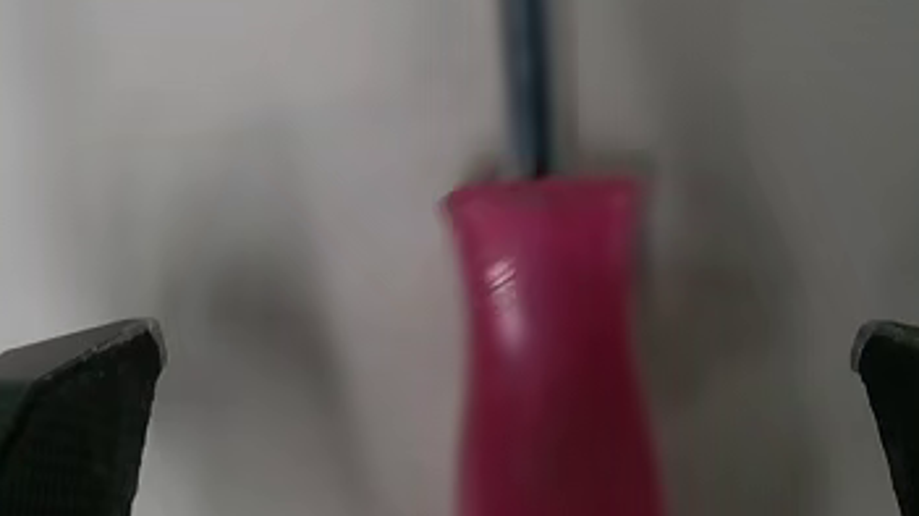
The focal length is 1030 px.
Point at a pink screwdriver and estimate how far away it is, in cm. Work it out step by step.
Position in the image: (558, 491)
Edges: (463, 282), (633, 271)
Size in pixels = √((633 − 463)² + (282 − 271)²) = 170 px
Real size ≈ 1.5 cm
Depth = focal length × real size / size in pixels = 1030 × 1.5 / 170 = 9.1 cm
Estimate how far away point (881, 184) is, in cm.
9.8
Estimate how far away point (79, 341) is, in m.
0.09
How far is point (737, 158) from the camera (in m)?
0.10
